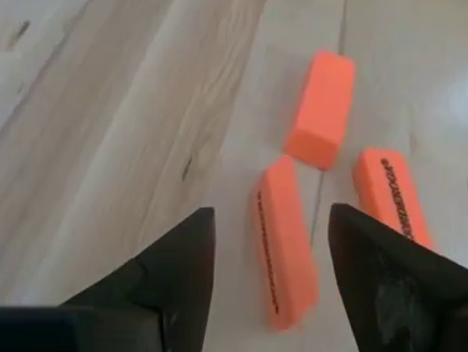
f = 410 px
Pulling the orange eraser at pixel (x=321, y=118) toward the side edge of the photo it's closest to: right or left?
right
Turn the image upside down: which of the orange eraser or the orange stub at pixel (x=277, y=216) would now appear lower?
the orange eraser
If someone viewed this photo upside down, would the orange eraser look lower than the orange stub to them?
yes
